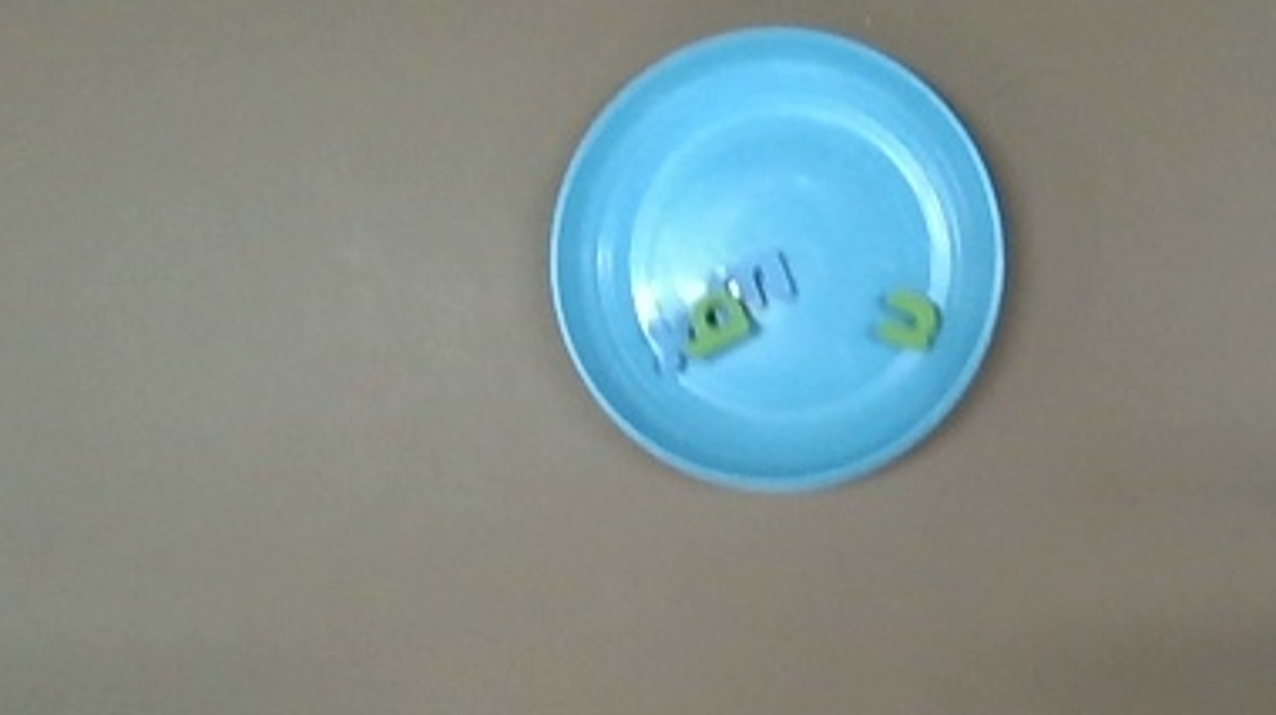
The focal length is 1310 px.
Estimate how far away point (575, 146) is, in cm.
60.1
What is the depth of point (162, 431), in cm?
62.8
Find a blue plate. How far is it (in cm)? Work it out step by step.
Pixel: (810, 115)
Edges: (777, 28), (777, 491)
Apparent size = 491 - 28 = 463 px
Real size ~ 20.3 cm
Distance from the camera = focal length * real size / apparent size = 1310 * 20.3 / 463 = 57.4 cm
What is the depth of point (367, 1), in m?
0.604
